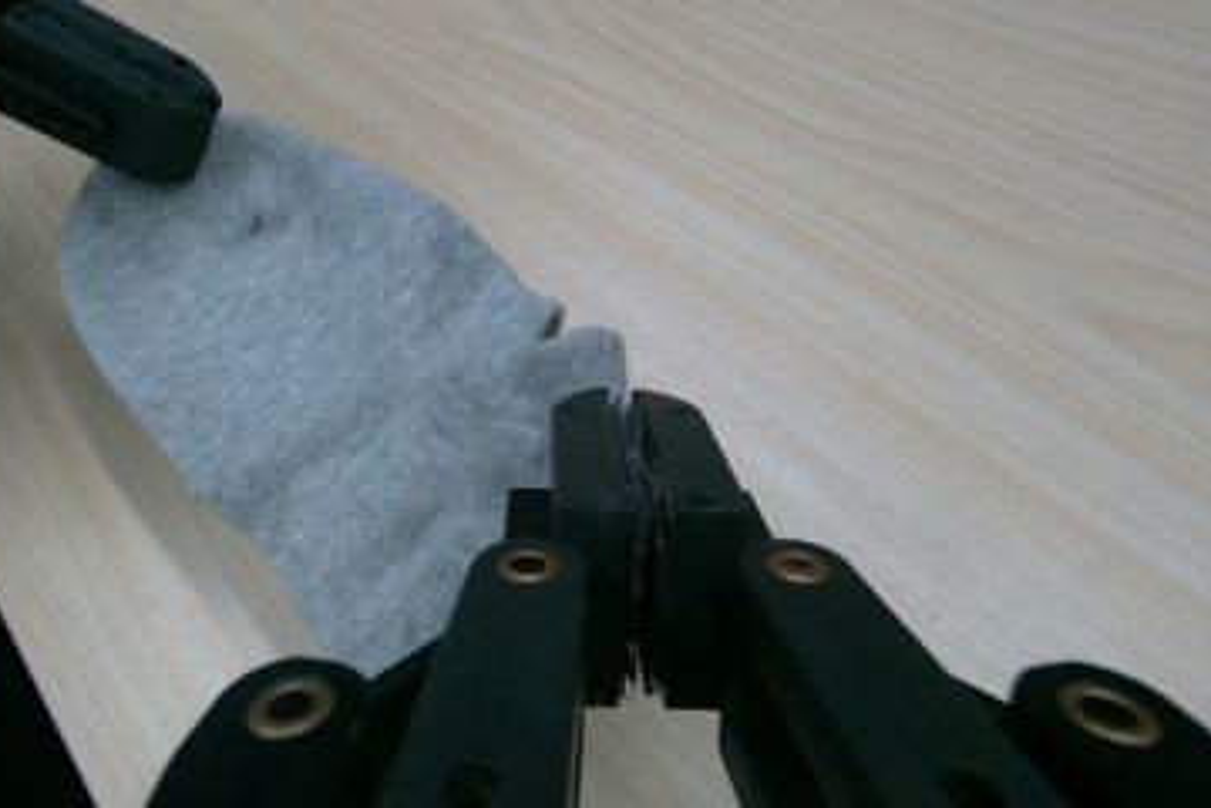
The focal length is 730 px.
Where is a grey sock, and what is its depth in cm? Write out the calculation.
Position in the image: (338, 361)
Opposite edges: (195, 494), (425, 196)
Span in the image = √((425 - 195)² + (494 - 196)²) = 376 px
Real span ≈ 7.4 cm
Depth = focal length × real span / span in the image = 730 × 7.4 / 376 = 14.4 cm
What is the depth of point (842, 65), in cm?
24.7
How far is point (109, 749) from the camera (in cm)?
15.2
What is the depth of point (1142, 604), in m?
0.15
